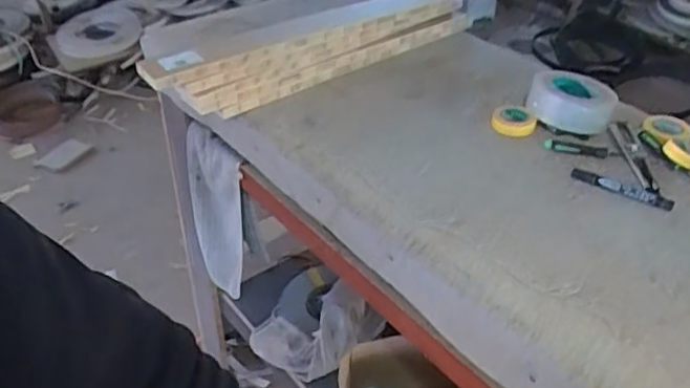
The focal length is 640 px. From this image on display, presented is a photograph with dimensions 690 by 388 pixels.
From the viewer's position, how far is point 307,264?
1519 mm

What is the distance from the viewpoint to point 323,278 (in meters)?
1.494

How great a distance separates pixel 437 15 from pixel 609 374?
0.714m

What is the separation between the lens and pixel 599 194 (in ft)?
2.772

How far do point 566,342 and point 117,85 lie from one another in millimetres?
1949

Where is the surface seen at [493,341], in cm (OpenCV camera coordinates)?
(15.9, 15.8, 69.1)

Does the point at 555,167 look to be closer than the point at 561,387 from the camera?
No

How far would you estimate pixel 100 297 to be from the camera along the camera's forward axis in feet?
1.183

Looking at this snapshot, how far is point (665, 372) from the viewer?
620mm

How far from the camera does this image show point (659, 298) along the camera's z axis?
27.36 inches

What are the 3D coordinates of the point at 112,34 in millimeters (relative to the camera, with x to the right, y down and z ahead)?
(-785, -541, 2178)

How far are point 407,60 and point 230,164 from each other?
36.0 centimetres

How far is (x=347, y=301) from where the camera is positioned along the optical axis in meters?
1.389

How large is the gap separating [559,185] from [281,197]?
43.4 cm

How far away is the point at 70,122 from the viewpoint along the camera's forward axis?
227.8 centimetres

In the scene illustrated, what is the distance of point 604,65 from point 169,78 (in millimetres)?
2295

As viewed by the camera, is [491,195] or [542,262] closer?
[542,262]

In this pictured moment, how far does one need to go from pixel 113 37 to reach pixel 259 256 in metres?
1.100

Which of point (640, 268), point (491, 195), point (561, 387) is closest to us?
point (561, 387)

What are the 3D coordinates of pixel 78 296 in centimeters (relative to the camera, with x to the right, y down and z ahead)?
(-13.7, 5.3, 33.1)

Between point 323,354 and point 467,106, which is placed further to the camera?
point 323,354

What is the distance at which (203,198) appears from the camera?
126.8 centimetres

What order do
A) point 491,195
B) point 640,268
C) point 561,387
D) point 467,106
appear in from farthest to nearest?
1. point 467,106
2. point 491,195
3. point 640,268
4. point 561,387
